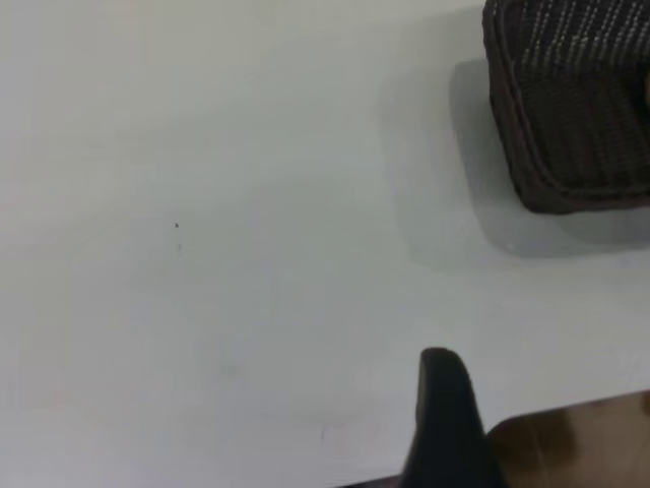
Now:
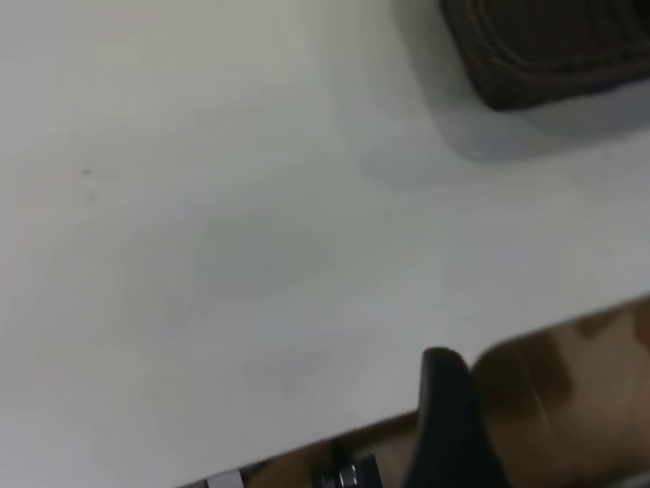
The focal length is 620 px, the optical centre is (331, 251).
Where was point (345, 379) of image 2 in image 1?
[376, 435]
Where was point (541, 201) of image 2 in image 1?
[563, 297]
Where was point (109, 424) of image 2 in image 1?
[171, 448]
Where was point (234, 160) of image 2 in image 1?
[299, 228]
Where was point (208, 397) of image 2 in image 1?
[257, 435]
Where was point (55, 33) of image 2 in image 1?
[158, 99]
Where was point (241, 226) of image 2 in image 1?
[299, 287]
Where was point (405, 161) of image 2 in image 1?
[447, 247]
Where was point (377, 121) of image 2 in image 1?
[426, 208]
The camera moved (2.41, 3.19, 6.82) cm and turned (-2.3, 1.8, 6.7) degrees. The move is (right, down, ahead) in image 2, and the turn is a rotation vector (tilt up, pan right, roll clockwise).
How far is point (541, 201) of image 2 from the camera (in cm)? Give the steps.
Same point in image 1: (563, 297)
Lens distortion: small
With the camera's turn undone = (563, 297) rotated by (2.3, -1.8, -6.7) degrees = (543, 246)
Shift in y = 246 - 201 = 45 px
Pixels from centre = 246 - 251 = -5 px
Depth = (focal length * move down - pixels from centre * move ahead) / shift = (620 * 3.19 - (-5) * 6.82) / 45 = (1977.8 - (-34.1)) / 45 = 2011.9 / 45 = 44.7 cm
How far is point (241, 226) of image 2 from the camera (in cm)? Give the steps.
Same point in image 1: (299, 287)
Lens distortion: small
With the camera's turn undone = (299, 287) rotated by (2.3, -1.8, -6.7) degrees = (283, 267)
Shift in x = 283 - 241 = 42 px
Pixels from centre = 283 - 331 = -48 px
Depth = (focal length * move right - pixels from centre * move ahead) / shift = (620 * 2.41 - (-48) * 6.82) / 42 = (1494.2 - (-327.36)) / 42 = 1821.56 / 42 = 43.4 cm
